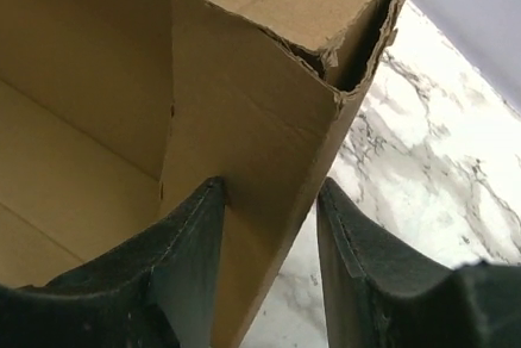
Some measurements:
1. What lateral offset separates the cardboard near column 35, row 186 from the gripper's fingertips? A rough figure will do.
left 13 centimeters
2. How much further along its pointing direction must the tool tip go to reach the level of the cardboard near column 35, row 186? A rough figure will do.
5 centimeters
